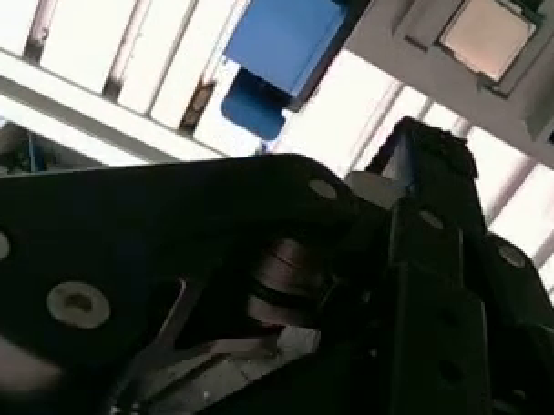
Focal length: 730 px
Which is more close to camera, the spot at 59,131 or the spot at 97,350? The spot at 97,350.
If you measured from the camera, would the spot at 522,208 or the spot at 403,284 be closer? The spot at 403,284.
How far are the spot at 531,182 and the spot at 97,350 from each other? About 32.6 cm.
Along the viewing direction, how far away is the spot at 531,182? About 36.2 cm.
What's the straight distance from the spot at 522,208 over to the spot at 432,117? About 7.2 cm.
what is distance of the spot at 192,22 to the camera About 34.7 cm.
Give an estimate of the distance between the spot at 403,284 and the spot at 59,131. About 32.3 cm.
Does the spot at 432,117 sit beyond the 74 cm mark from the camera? No.
